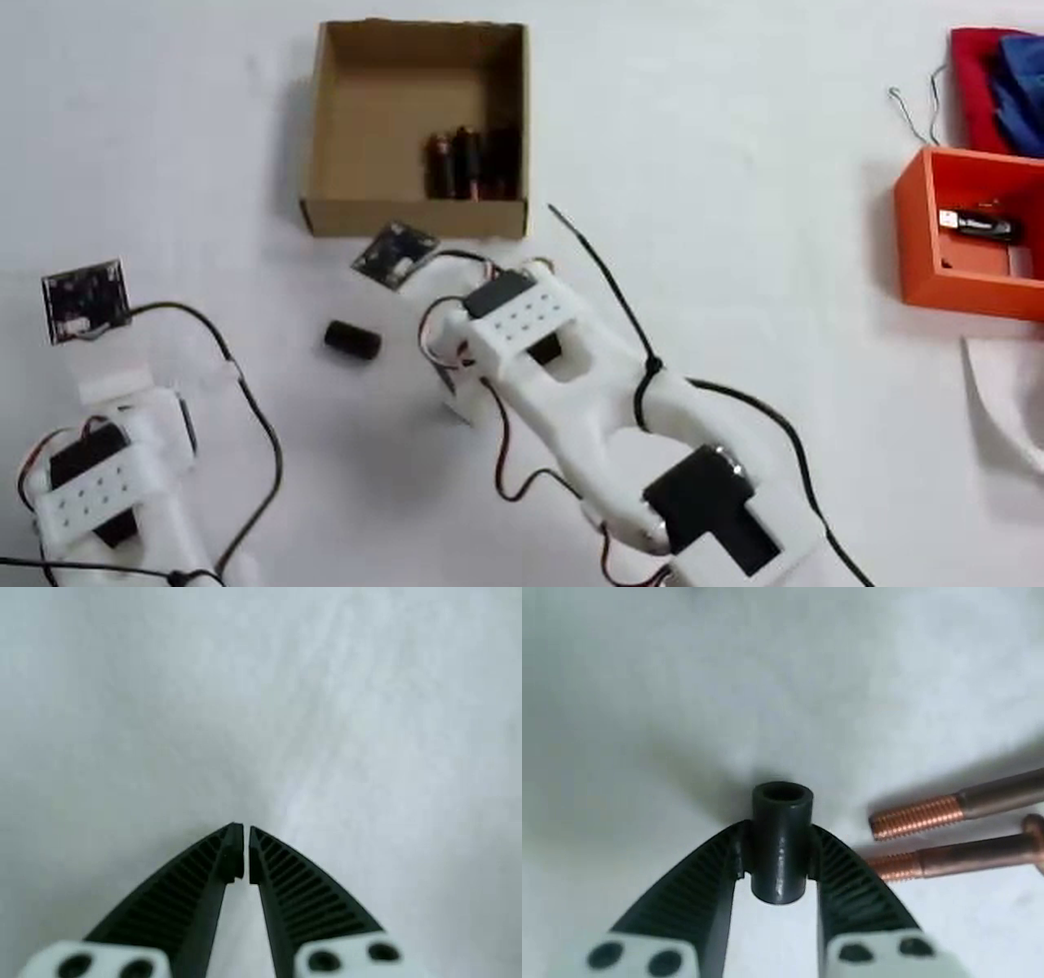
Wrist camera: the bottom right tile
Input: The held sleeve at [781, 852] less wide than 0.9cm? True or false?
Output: false
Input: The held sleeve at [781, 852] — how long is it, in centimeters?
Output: The object referred to as the held sleeve at [781, 852] is roughly 4.4cm long.
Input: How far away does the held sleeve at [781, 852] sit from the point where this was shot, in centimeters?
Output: In camera coordinates, the held sleeve at [781, 852] has a depth of 12.4cm.
